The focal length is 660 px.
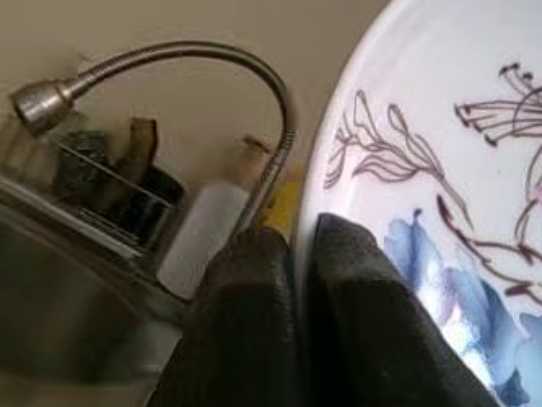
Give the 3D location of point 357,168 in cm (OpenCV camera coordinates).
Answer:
(1.5, -0.6, 11.8)

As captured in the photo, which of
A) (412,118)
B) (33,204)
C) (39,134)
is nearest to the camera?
(412,118)

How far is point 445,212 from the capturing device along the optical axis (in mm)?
133

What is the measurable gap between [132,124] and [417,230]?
615mm

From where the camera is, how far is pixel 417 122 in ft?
0.436

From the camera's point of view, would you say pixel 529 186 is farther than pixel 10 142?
No

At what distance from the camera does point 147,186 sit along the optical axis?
2.307ft

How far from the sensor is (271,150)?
0.731 m

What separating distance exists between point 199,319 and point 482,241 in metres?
0.084

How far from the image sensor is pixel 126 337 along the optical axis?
0.576 metres

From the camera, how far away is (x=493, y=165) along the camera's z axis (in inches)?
5.65

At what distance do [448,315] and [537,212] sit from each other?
0.122ft

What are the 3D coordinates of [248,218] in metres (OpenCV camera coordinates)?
(-0.025, 0.015, 0.653)

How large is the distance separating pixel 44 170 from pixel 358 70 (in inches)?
26.39

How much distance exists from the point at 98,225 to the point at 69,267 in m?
0.064

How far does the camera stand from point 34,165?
0.725 meters

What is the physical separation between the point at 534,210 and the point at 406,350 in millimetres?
92

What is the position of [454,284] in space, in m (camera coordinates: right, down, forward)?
(0.035, 0.016, 0.129)

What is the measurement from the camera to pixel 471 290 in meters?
0.131

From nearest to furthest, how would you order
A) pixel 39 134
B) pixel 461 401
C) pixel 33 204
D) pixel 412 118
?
1. pixel 461 401
2. pixel 412 118
3. pixel 39 134
4. pixel 33 204

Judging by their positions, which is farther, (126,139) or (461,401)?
(126,139)

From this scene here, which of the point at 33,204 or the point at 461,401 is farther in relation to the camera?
the point at 33,204

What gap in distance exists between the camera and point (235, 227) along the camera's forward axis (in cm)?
66.7
